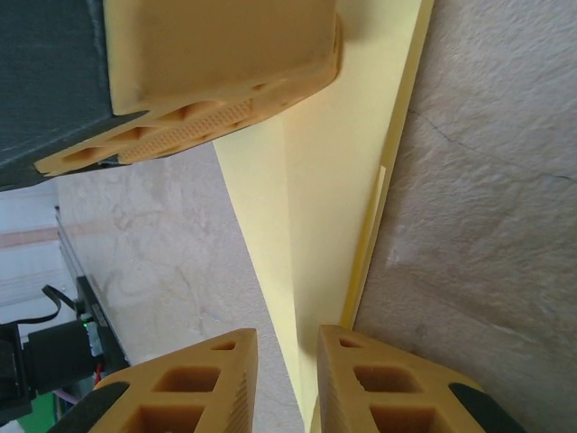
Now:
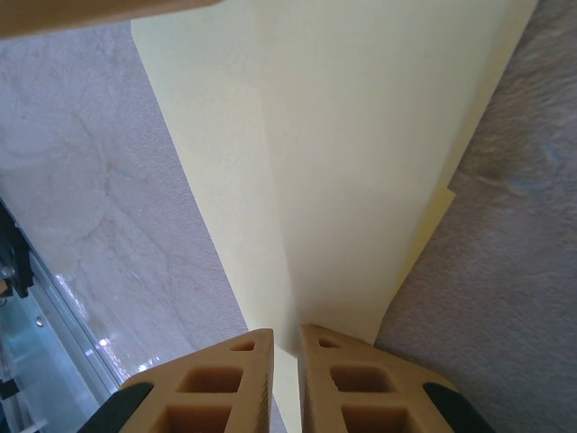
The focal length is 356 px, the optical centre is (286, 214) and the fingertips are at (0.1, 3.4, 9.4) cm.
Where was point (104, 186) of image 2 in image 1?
[198, 326]
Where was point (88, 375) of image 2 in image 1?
out of view
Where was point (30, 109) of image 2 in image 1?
[144, 263]
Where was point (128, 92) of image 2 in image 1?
[216, 253]
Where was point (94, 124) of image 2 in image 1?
[191, 275]
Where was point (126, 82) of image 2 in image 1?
[215, 246]
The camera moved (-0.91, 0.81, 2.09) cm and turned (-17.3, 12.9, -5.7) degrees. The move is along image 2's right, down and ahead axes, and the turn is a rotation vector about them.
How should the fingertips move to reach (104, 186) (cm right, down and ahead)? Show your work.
Match in image 1: (198, 326)
Lens distortion: small
Corrected for the turn = (198, 326) rotated by (17.3, -12.9, 5.7) degrees = (106, 206)
Parallax in y = 206 - 186 = 20 px
Pixels from centre = 206 - 214 = -8 px
Depth = (focal length * move down - pixels from centre * move ahead) / parallax = (356 * 0.81 - (-8) * 2.09) / 20 = (288.36 - (-16.72)) / 20 = 305.08 / 20 = 15.3 cm
Right of the camera = (x - centre x) * depth / focal length = (104 - 286) * 15.3 / 356 = -7.8 cm
Down from the camera = (y - centre y) * depth / focal length = (186 - 214) * 15.3 / 356 = -1.2 cm
Offset = (right, down, depth) - fingertips = (-7.8, -1.2, 15.3) - (0.1, 3.4, 9.4) = (-7.9, -4.6, 5.9) cm
If I closed now, would that point be between the fingertips? no
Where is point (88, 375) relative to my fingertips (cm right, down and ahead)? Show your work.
Match in image 1: out of view, so can't triangulate
Depth ≈ 27.1 cm
Right of the camera ≈ -15.2 cm
Down from the camera ≈ 12.4 cm
Offset = (right, down, depth) - fingertips = (-15.2, 12.4, 27.1) - (0.1, 3.4, 9.4) = (-15.3, 9.0, 17.7) cm
If I closed now, would that point be between the fingertips? no
